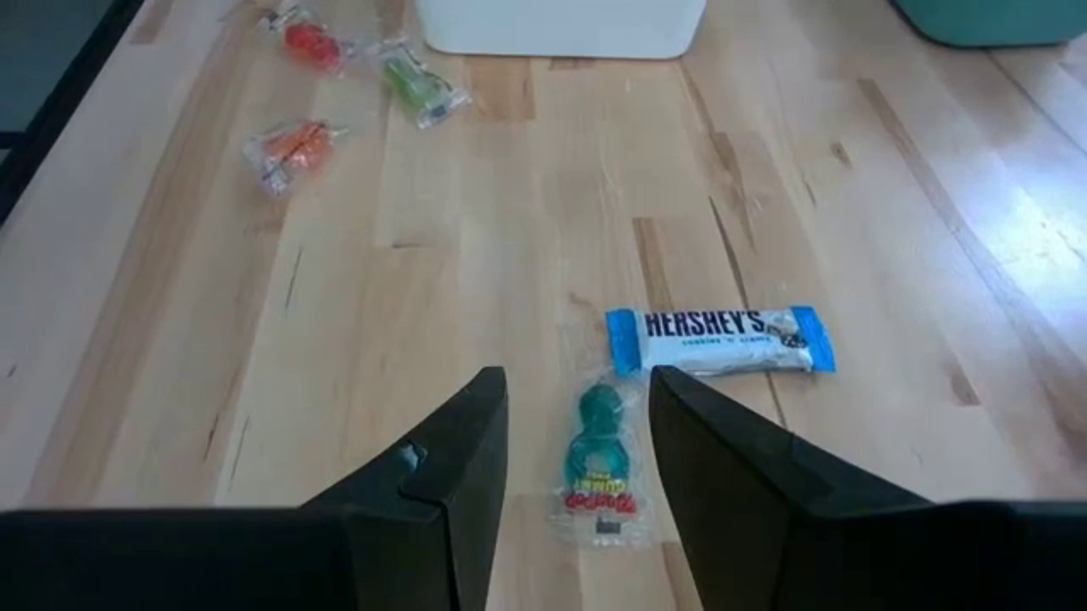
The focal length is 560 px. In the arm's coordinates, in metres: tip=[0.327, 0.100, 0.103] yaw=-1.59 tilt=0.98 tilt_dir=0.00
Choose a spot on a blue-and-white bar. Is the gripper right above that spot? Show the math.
Blue-and-white bar: at (722, 340)
Where the gripper would land: (580, 533)
Offset right in the picture: about 0.062 m
Offset up in the picture: about 0.073 m
Picture right, in the arm's axes = (cos(yaw), sin(yaw)) = (cos(-1.59), sin(-1.59)) = (-0.019, -1.000)
Picture up, in the arm's axes = (-sin(yaw), cos(yaw)) = (1.000, -0.019)
Move = offset right * picture right + offset up * picture up = 0.062 * (-0.019, -1.000) + 0.073 * (1.000, -0.019) = (0.072, -0.063) m
Target = tip + move = (0.327, 0.100) + (0.072, -0.063) = (0.399, 0.037) m
Length of the move = sqrt(0.072^2 + (-0.063)^2) = 0.096 m
Lined up (within 0.02 m)? 0.096 >= 0.02, so no
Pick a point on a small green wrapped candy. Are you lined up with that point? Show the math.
Small green wrapped candy: at (598, 459)
Where the gripper would land: (580, 533)
Offset right in the picture: about 0.008 m
Offset up in the picture: about 0.025 m
Picture right, in the arm's axes = (cos(yaw), sin(yaw)) = (cos(-1.59), sin(-1.59)) = (-0.019, -1.000)
Picture up, in the arm's axes = (-sin(yaw), cos(yaw)) = (1.000, -0.019)
Move = offset right * picture right + offset up * picture up = 0.008 * (-0.019, -1.000) + 0.025 * (1.000, -0.019) = (0.025, -0.008) m
Target = tip + move = (0.327, 0.100) + (0.025, -0.008) = (0.352, 0.092) m
Length of the move = sqrt(0.025^2 + (-0.008)^2) = 0.026 m
Lined up (within 0.02 m)? 0.026 >= 0.02, so no
